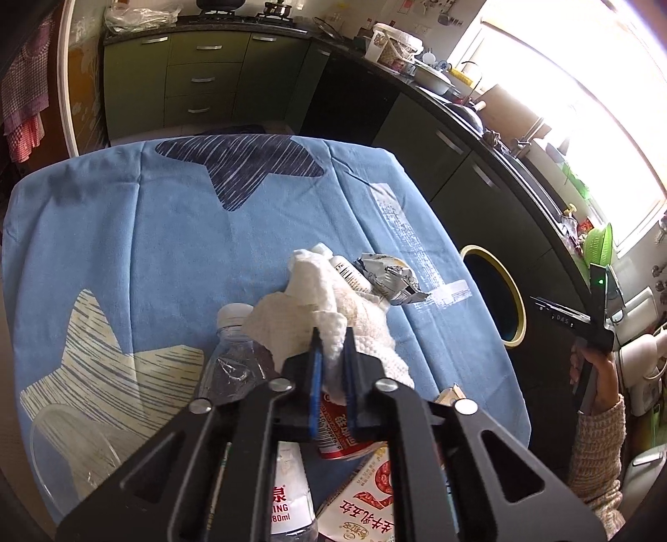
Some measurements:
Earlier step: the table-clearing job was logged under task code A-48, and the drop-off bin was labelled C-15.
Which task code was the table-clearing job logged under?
Task code A-48
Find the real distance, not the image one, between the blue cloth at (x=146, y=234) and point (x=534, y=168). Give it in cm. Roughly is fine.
143 centimeters.
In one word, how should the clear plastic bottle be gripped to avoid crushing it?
Gently
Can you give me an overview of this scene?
A kitchen with dark green cabinets and a bright window surrounds a table covered in cloth with star shapes on it. Several items, including a plastic bottle, a can and a carton, are grouped on the table beneath a black gripper. On the right, a person's hand in a knitted sleeve holds another black device.
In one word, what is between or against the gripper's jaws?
Cloth
